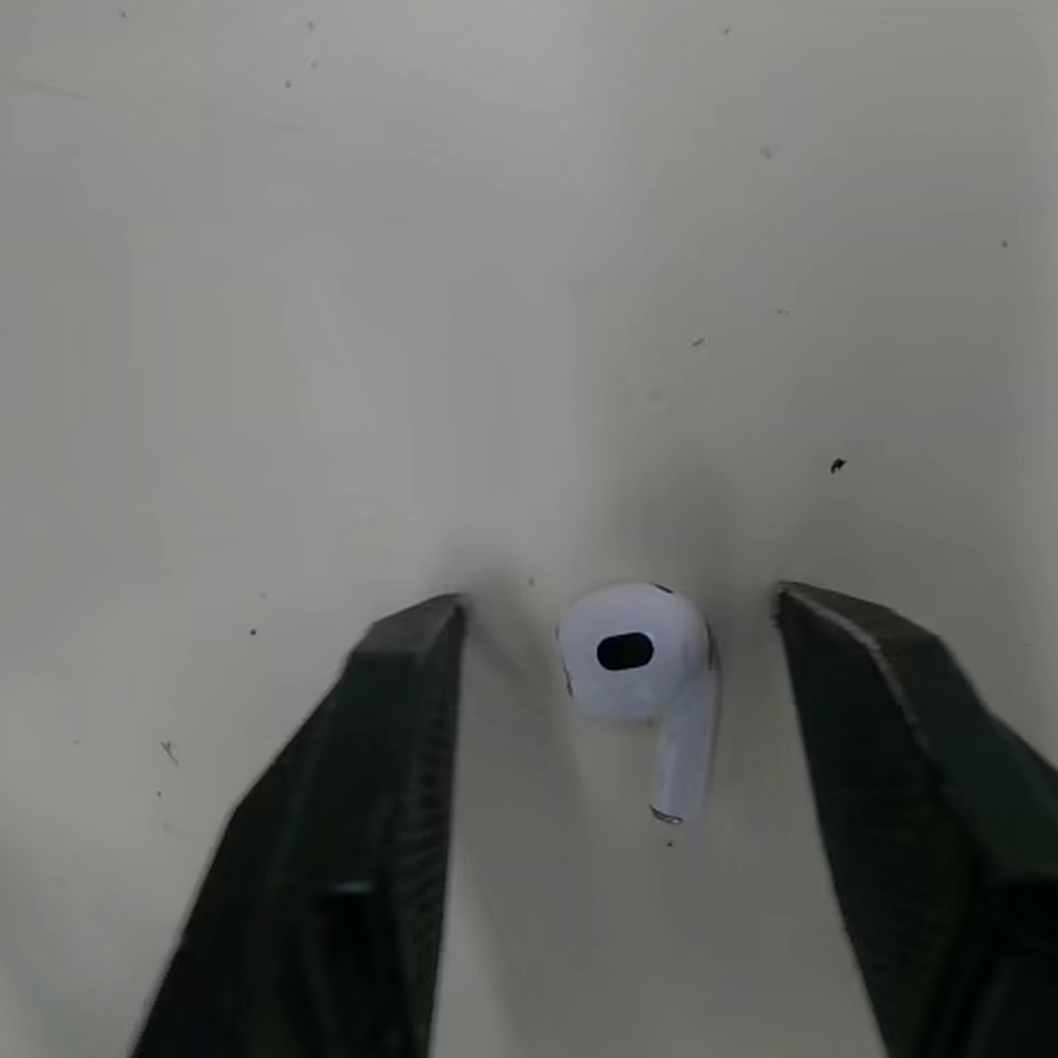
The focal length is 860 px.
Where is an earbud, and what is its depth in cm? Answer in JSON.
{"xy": [633, 640], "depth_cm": 10.2}
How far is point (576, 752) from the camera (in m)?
0.109
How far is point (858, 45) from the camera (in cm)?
8.8
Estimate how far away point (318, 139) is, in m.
0.094
